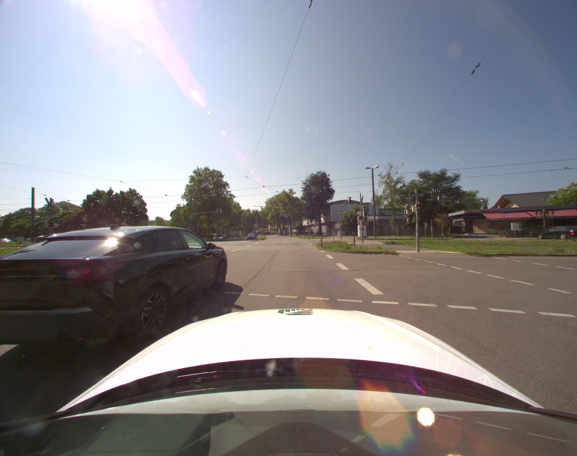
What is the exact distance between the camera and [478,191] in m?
63.9

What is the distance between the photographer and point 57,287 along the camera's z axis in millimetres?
2133

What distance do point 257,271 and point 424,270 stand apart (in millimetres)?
6072

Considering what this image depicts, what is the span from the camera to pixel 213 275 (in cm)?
532

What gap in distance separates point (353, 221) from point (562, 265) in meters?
39.1

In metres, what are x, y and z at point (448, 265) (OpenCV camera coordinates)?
(6.14, 1.52, 8.48)

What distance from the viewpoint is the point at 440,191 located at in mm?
64528

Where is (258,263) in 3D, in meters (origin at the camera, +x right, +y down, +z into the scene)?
(-1.61, 1.69, 10.09)

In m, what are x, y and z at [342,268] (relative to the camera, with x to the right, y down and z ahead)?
(1.87, 1.57, 8.17)

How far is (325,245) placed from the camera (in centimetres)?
1924

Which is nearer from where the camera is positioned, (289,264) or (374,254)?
(289,264)

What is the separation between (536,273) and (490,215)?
33092 mm

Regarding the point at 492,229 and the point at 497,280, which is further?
the point at 492,229

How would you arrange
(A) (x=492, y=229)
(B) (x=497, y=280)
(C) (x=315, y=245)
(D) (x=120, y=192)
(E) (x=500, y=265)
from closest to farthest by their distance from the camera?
1. (B) (x=497, y=280)
2. (E) (x=500, y=265)
3. (C) (x=315, y=245)
4. (A) (x=492, y=229)
5. (D) (x=120, y=192)

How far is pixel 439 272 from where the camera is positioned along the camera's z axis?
287 inches

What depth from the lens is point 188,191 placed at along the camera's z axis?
56.0 metres

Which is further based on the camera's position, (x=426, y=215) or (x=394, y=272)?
(x=426, y=215)

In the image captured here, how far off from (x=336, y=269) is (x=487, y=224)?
128 ft

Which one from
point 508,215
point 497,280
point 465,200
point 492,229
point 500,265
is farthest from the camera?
point 465,200

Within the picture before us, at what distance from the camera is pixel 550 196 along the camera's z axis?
32436 millimetres

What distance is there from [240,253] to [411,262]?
1037 centimetres

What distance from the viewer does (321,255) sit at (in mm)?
12481

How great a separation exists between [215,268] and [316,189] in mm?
54874
